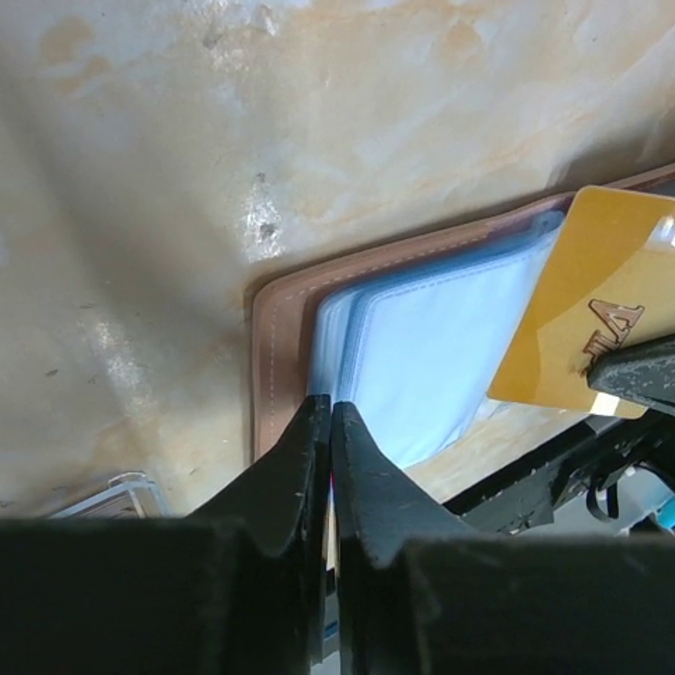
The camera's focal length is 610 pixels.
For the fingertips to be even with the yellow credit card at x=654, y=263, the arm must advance 0.037m.
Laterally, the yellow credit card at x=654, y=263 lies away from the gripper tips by 0.087m to the right.
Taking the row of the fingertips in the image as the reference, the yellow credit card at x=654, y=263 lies above it.
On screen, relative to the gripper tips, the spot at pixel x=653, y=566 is lower.
